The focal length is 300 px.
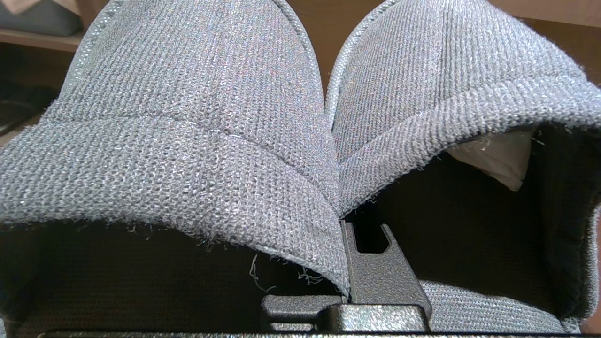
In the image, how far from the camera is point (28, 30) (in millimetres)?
659

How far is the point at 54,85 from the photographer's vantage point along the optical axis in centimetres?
107.1

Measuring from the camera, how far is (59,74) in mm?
1119

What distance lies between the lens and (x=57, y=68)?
3.760 ft

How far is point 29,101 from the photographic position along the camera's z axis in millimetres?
992

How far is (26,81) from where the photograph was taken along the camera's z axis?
1.053 m

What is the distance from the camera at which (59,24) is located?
25.89 inches
